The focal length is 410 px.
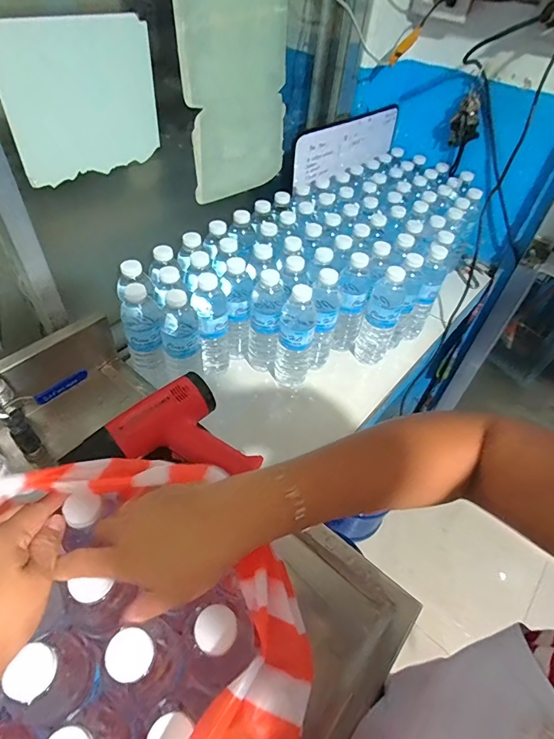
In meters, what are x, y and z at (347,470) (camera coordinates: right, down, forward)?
(0.054, 0.077, 0.308)

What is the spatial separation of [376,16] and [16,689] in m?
1.14

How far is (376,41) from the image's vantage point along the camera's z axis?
85.8cm

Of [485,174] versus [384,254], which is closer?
[384,254]

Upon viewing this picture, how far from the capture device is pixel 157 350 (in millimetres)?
666

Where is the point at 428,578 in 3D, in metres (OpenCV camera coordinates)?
(0.540, 0.745, 1.455)

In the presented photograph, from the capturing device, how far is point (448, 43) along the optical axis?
88.0 cm

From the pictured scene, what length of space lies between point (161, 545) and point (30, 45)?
1.767ft

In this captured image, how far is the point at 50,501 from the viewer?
1.065 ft

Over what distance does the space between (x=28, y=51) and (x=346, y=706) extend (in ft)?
2.60

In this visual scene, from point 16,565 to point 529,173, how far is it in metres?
1.09

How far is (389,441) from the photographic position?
1.061 feet

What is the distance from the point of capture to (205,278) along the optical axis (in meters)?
0.64

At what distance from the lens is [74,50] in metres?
0.48

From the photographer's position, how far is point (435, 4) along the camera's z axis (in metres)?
0.83

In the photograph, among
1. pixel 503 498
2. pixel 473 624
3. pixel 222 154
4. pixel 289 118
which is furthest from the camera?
pixel 473 624

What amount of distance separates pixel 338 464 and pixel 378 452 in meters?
0.03

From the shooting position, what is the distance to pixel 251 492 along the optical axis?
29.4 cm

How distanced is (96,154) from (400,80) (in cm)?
76.3

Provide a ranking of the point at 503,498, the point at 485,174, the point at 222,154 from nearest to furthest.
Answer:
the point at 503,498 < the point at 222,154 < the point at 485,174

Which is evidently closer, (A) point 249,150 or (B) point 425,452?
(B) point 425,452

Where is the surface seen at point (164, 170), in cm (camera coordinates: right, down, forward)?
(-24.8, -43.8, 89.7)

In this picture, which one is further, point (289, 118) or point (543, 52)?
point (289, 118)
